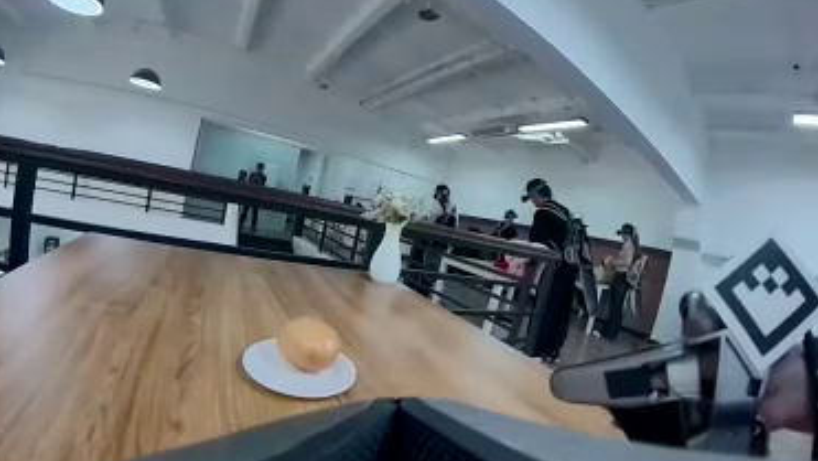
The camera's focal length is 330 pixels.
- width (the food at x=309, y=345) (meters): 0.079
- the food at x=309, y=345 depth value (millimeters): 407
